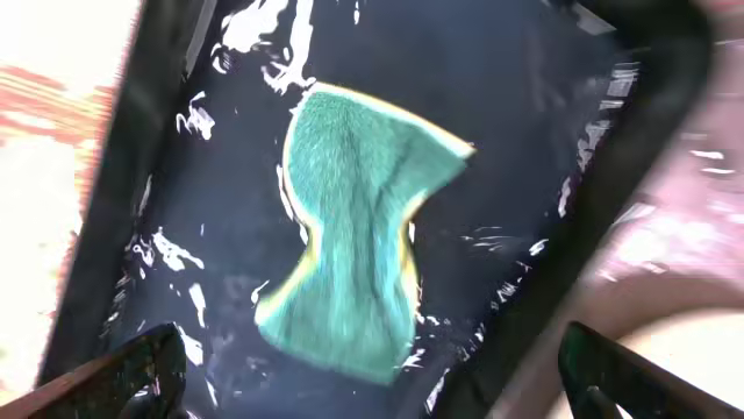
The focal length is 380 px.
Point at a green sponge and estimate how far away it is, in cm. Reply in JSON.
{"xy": [353, 243], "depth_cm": 15.1}
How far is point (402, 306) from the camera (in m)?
0.16
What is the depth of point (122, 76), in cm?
11.7
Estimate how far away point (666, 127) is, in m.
0.14
